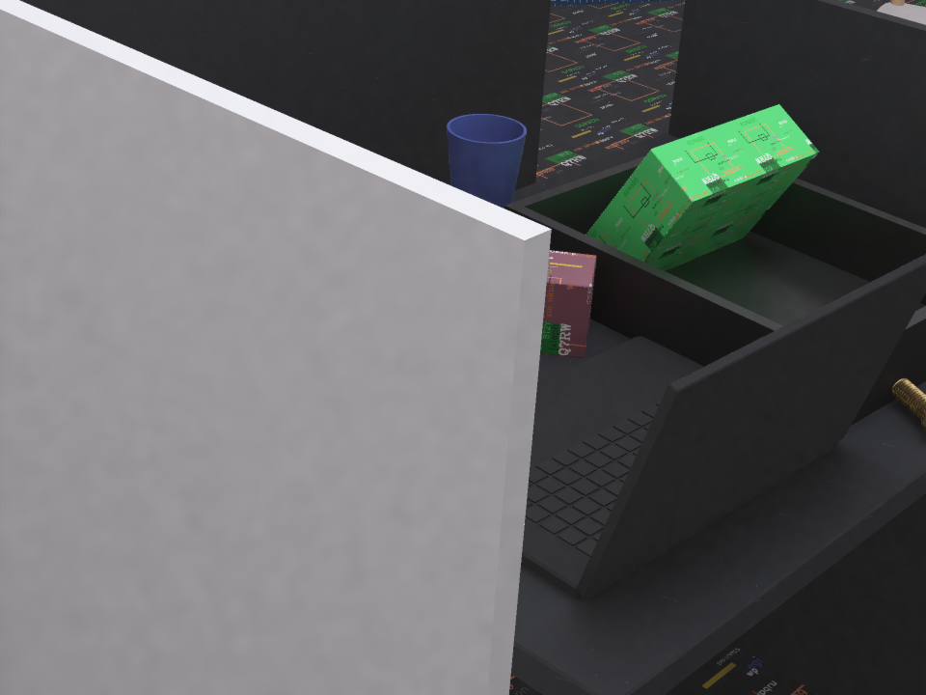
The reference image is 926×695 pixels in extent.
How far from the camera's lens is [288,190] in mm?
878

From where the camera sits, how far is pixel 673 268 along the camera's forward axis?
5.354ft

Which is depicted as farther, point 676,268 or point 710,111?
point 710,111

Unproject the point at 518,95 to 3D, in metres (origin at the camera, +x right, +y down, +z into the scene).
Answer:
(0.073, -0.330, 2.074)

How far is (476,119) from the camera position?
169.3 centimetres

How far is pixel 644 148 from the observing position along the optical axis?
6.326ft

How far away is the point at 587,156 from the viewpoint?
3.76 m

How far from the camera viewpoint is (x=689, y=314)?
1437mm

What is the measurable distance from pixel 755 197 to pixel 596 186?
0.16m

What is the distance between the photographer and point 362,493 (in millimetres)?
923

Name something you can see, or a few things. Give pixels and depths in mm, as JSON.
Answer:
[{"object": "cup", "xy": [485, 159], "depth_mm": 1633}]

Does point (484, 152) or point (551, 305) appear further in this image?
point (484, 152)

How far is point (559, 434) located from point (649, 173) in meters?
0.31

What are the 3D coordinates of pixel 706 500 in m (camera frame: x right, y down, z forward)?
(0.184, 0.115, 1.197)

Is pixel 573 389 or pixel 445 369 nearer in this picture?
pixel 445 369

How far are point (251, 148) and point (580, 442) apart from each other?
512 millimetres

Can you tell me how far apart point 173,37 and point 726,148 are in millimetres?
571

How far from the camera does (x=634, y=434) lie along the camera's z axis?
1.33 metres
